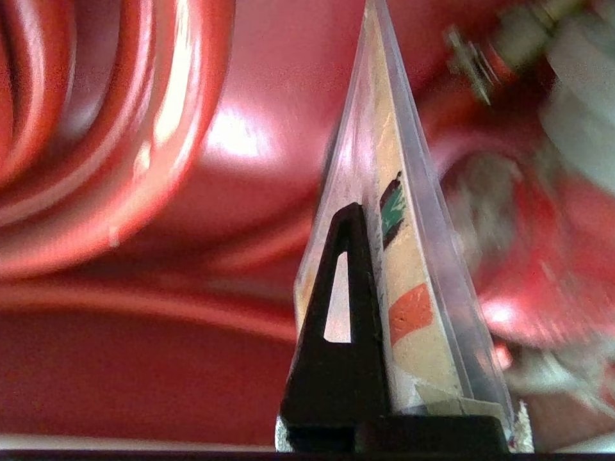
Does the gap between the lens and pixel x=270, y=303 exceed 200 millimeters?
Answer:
Yes
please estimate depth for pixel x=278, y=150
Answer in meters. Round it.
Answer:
I'd say 0.28 meters.
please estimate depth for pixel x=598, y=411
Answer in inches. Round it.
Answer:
Close to 12 inches.
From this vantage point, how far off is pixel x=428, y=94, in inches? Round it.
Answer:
Around 8 inches.
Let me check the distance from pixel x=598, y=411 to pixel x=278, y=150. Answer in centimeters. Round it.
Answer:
Roughly 33 centimeters in a straight line.
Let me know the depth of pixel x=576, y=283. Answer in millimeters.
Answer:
180 millimeters, roughly.
